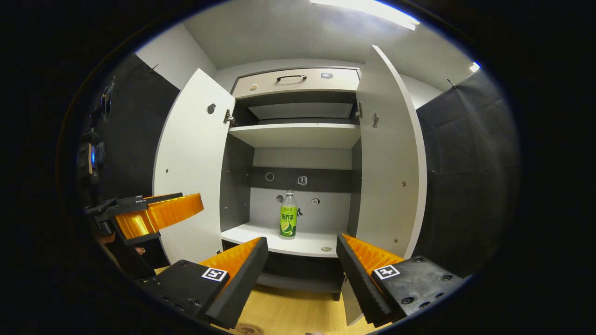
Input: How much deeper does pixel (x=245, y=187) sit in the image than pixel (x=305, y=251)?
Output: About 24.9 cm
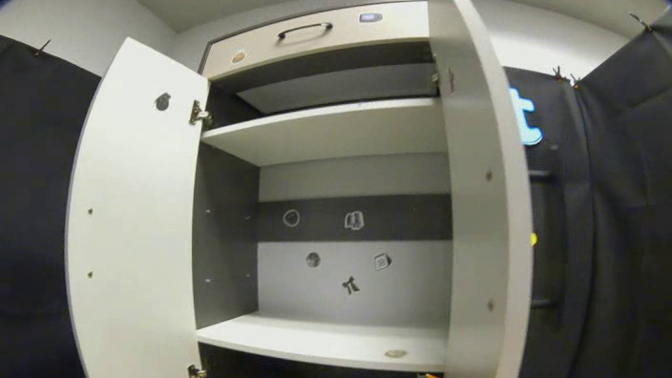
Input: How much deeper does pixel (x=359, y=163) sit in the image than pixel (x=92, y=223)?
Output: About 38.7 cm
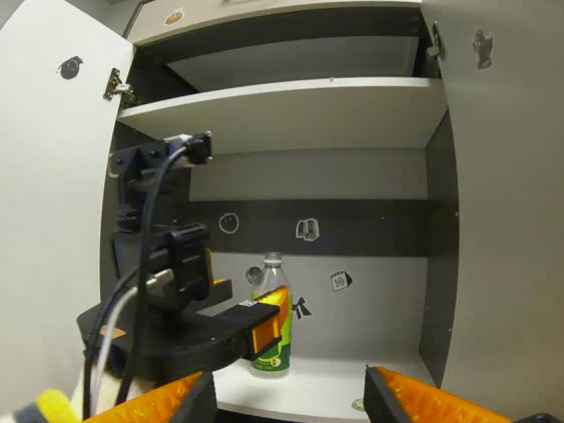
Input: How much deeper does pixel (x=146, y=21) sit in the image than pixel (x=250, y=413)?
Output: About 12.2 cm
